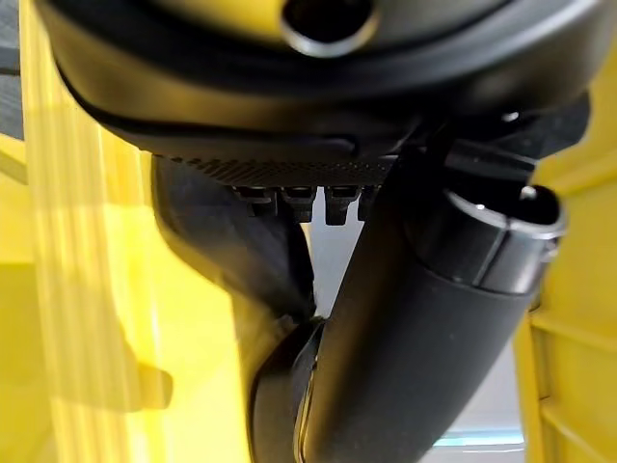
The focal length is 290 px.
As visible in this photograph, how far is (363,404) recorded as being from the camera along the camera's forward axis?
7.5cm

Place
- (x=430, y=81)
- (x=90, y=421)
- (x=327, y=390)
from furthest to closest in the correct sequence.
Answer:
1. (x=90, y=421)
2. (x=327, y=390)
3. (x=430, y=81)

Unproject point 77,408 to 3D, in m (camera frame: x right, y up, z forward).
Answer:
(-0.120, -0.079, 0.139)

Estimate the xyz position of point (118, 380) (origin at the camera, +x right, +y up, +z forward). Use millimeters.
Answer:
(-98, -64, 137)

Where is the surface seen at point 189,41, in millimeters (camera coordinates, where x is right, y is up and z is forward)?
(-20, 31, 43)

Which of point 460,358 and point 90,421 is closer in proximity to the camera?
point 460,358

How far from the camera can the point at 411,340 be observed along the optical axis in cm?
6.4

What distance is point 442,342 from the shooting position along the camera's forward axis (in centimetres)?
6.2

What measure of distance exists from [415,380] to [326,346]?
2.6 cm

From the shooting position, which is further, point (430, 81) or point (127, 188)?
point (127, 188)

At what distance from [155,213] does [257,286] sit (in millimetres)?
122

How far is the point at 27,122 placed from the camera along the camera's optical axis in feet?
0.47

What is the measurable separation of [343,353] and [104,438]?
0.14m

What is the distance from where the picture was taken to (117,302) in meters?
0.14

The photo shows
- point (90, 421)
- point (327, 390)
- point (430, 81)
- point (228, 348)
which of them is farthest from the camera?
point (228, 348)

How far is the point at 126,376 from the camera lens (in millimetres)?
138

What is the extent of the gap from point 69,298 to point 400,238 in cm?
16.3

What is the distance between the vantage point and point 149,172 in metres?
0.16

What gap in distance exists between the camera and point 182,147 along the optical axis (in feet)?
0.20

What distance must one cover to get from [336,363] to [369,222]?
0.04 metres

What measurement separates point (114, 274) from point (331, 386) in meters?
0.12

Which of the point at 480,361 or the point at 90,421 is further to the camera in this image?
the point at 90,421

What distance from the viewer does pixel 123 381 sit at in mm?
137
